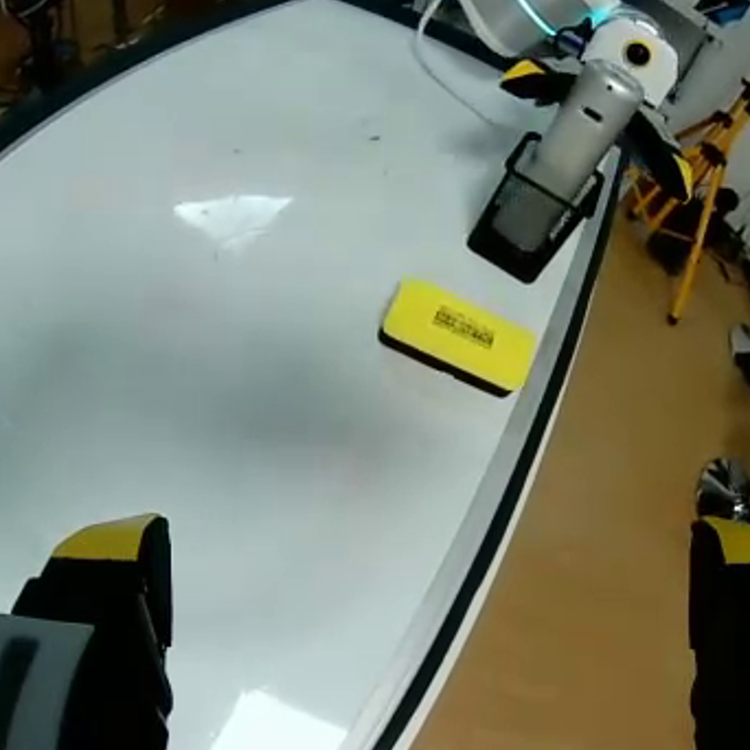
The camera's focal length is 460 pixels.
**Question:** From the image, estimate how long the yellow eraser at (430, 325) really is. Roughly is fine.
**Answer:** around 11 cm

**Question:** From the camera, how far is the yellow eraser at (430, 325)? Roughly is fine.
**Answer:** That's 33 cm.

